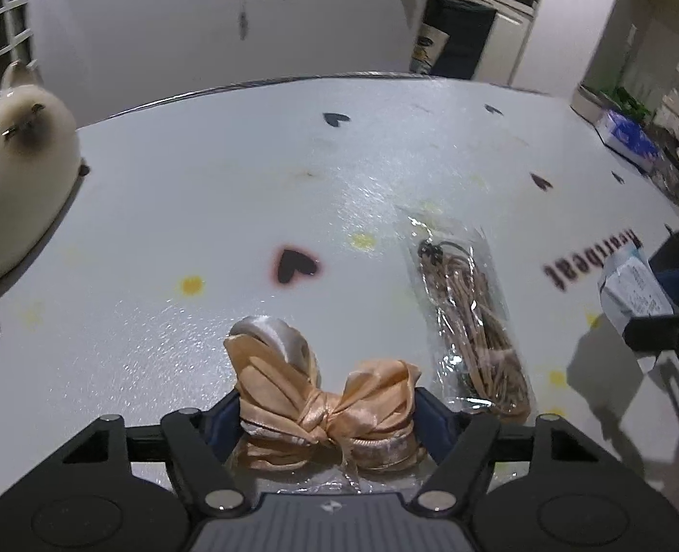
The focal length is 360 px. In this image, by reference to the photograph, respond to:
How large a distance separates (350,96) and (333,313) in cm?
30.0

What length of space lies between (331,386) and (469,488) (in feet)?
0.384

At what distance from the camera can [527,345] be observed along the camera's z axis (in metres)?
0.207

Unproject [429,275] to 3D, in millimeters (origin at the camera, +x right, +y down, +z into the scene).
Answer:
(59, -1, 230)

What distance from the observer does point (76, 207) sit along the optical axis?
8.98 inches

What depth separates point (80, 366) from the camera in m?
0.155

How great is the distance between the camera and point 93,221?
221mm

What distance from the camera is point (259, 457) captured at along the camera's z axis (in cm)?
12.7

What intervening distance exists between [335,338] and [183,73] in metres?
0.962

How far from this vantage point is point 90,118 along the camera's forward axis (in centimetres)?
75.1

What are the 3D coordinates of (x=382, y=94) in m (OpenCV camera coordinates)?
(0.054, -0.229, 0.409)

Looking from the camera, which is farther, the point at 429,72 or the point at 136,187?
the point at 429,72

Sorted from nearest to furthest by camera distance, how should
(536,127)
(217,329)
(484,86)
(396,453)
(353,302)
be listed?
(396,453) → (217,329) → (353,302) → (536,127) → (484,86)

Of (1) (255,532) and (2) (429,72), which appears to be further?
(2) (429,72)

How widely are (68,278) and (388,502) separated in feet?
0.761

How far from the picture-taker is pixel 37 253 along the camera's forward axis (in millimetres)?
196

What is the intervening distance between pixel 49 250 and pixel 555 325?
14.50 inches

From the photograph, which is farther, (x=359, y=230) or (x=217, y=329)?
(x=359, y=230)

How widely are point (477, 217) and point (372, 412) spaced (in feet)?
0.680

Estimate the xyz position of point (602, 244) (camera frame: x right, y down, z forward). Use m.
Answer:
(0.271, -0.039, 0.298)

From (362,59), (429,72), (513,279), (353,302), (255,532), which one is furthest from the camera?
(429,72)

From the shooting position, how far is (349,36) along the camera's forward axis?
0.943 m

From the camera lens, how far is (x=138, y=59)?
28.14 inches
